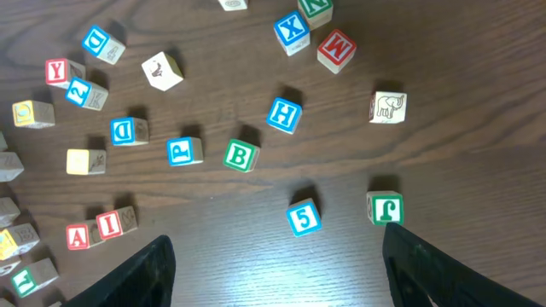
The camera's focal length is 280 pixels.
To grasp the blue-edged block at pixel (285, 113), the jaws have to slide right.
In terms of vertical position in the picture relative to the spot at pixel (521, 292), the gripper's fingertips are further up.
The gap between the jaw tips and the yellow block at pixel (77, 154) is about 33.8 cm.
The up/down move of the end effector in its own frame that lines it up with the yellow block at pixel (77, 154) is 7.1 cm down.
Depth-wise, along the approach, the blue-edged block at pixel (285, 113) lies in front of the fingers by 21.6 cm.
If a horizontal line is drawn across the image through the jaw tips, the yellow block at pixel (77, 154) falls above it.
